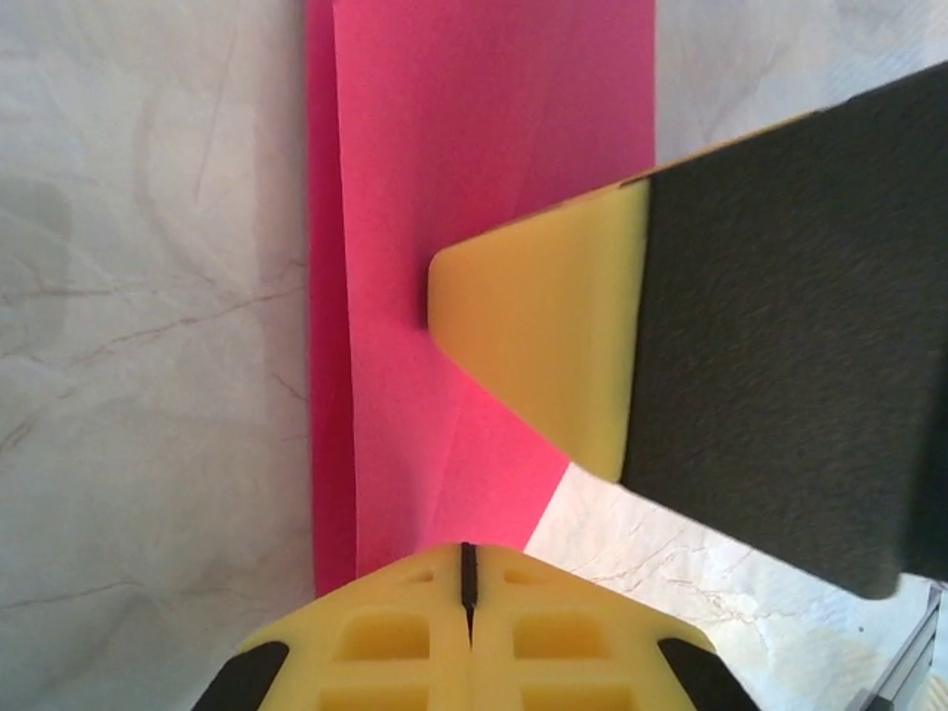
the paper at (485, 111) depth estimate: 10.7 centimeters
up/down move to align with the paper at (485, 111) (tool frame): 6.6 centimeters up
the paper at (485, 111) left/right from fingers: 0.3 centimeters to the right
